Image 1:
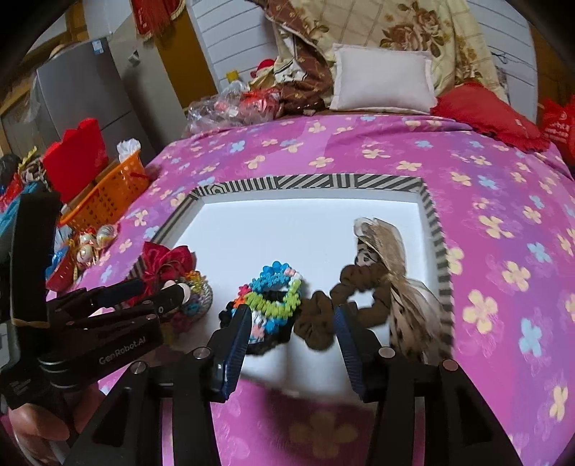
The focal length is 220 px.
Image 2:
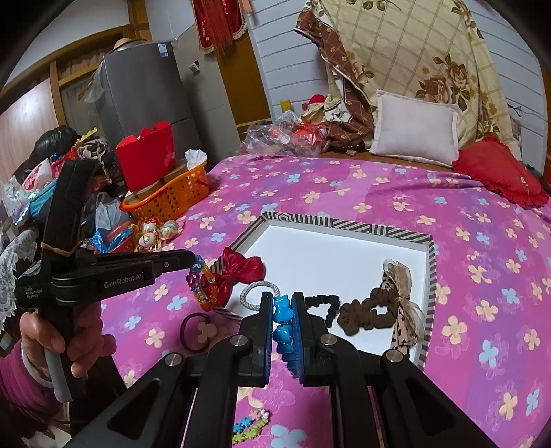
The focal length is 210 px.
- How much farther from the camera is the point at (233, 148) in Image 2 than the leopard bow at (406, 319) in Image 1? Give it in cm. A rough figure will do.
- 143 cm
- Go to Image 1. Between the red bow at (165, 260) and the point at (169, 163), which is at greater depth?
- the point at (169, 163)
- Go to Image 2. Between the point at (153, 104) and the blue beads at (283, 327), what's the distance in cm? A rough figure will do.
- 154 cm
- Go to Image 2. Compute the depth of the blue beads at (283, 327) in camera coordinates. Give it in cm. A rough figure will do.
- 11 cm
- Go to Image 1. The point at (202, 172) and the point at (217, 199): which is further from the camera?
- the point at (202, 172)
